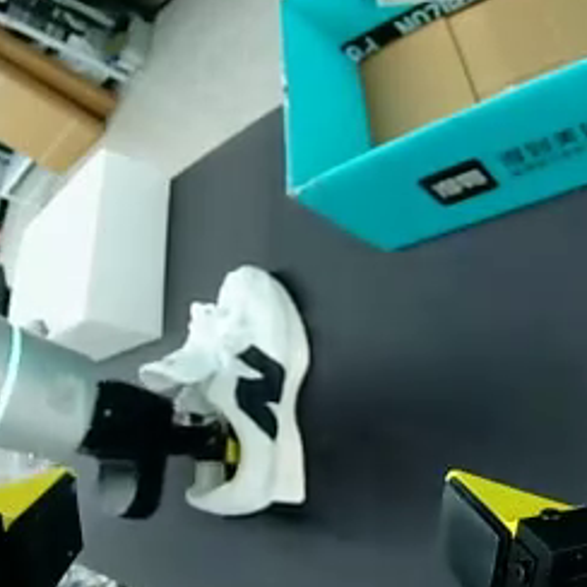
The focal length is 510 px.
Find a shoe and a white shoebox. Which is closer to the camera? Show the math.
Shoe: pixel (241, 364), depth ≈ 53.3 cm
White shoebox: pixel (97, 244), depth ≈ 74.3 cm
Depths: 53.3 < 74.3
Answer: shoe
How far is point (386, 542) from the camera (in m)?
0.441
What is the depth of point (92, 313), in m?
0.709
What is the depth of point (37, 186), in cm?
426.0
